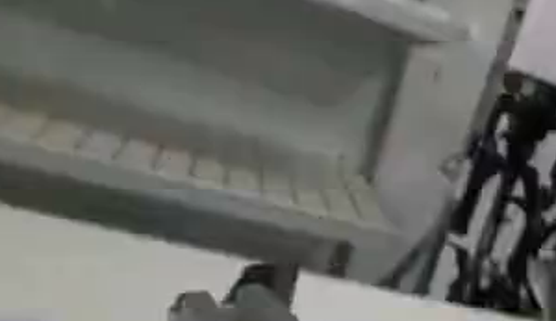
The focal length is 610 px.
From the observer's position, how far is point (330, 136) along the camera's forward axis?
135.7 cm

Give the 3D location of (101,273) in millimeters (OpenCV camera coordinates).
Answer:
(-136, 88, 517)

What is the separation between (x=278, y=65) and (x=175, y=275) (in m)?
0.829

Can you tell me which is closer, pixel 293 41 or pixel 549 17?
pixel 293 41

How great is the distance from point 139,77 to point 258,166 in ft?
1.076

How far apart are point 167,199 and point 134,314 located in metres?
0.524

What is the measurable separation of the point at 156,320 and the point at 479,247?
2.780ft

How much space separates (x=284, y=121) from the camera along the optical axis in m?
1.343

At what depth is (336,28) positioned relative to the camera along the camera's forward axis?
1.302 m

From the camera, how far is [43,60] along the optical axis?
4.185ft

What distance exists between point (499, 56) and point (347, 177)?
0.489 meters

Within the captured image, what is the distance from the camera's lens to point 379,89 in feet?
4.397

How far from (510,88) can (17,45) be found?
99.1 cm

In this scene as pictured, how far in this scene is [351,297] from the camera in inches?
23.43

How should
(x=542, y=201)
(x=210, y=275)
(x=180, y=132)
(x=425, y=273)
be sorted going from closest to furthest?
(x=210, y=275)
(x=425, y=273)
(x=542, y=201)
(x=180, y=132)

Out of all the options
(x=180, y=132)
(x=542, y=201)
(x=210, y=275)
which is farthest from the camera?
(x=180, y=132)

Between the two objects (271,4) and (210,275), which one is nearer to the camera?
(210,275)

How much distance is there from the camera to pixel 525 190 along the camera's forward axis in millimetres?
1169

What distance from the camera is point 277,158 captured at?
1257 millimetres

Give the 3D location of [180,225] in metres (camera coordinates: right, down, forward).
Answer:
(-0.189, 0.129, 1.295)

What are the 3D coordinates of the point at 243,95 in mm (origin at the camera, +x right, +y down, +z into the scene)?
(-67, -139, 1324)

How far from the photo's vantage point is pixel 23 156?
0.959 m
